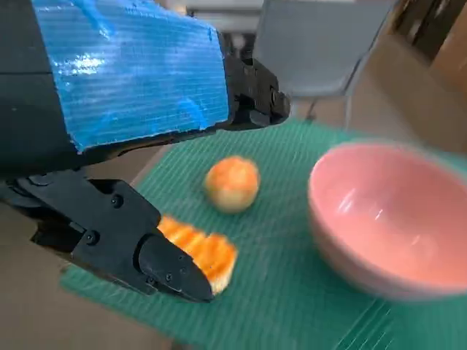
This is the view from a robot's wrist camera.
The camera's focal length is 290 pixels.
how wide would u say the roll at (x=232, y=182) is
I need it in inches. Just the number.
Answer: 3.0
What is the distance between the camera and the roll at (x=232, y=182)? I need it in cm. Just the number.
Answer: 37.3
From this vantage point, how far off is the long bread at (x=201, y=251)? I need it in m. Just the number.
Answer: 0.303
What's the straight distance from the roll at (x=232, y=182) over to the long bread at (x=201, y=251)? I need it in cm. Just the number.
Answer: 10.6
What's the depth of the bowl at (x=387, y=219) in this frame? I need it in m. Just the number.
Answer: 0.386
